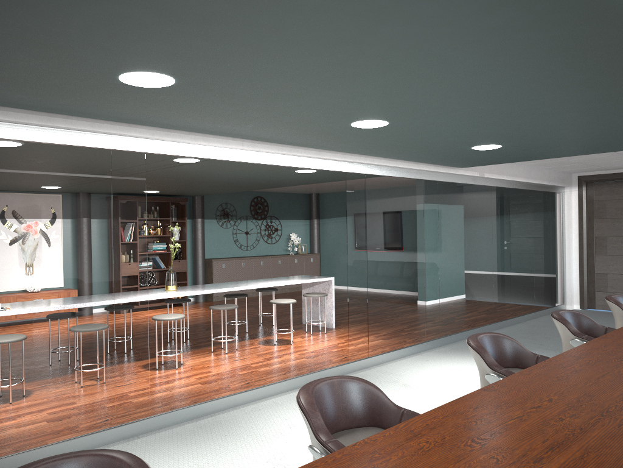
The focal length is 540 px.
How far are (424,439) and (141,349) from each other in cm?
250

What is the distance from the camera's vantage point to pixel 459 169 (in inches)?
248

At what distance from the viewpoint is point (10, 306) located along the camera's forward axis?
3.05m

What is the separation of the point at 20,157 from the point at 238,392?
7.45 ft

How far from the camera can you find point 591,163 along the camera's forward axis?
7.33 m

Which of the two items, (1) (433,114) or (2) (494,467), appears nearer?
(2) (494,467)

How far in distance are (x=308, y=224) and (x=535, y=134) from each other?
8.92 m

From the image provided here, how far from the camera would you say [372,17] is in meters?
1.79

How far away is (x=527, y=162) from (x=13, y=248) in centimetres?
620

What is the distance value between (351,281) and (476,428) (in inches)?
135

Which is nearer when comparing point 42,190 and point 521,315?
point 42,190

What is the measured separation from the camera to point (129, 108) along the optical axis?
9.88 feet

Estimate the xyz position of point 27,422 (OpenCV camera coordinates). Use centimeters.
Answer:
(-164, 109, 311)

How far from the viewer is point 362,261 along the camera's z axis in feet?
17.1

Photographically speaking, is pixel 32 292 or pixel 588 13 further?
pixel 32 292

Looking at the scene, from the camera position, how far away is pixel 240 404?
4.15 m

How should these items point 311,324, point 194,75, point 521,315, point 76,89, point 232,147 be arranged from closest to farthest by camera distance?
point 194,75
point 76,89
point 232,147
point 311,324
point 521,315

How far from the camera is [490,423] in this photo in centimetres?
172

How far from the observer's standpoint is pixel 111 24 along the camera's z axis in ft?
5.92

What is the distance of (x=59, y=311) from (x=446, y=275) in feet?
14.1

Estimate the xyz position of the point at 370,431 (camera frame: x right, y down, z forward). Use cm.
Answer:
(23, 76, 210)

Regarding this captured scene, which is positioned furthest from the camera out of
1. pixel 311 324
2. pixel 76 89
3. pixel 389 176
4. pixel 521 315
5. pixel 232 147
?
pixel 521 315

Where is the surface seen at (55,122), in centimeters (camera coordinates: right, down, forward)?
(-149, -65, 315)
